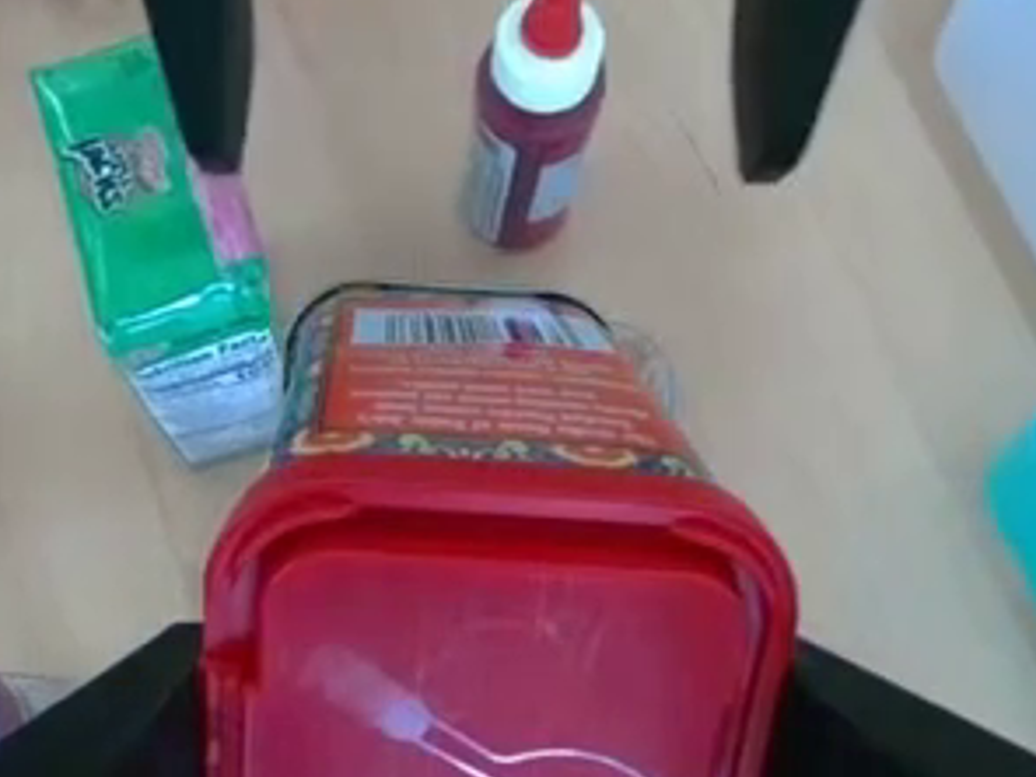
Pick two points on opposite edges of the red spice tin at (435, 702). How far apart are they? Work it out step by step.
Actual span ≈ 4.6 cm
Edges: (204, 689), (770, 722)
Apparent span = sqrt((770 - 204)^2 + (722 - 689)^2) = 567 px
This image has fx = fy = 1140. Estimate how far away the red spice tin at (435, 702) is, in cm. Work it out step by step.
Distance from the camera = focal length * actual span / apparent span = 1140 * 4.6 / 567 = 9.2 cm
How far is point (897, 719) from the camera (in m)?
0.083
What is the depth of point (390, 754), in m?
0.091
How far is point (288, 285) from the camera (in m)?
0.375
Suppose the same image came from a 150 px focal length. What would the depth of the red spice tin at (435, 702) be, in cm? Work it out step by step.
Distance from the camera = focal length * actual span / apparent span = 150 * 4.6 / 567 = 1.2 cm
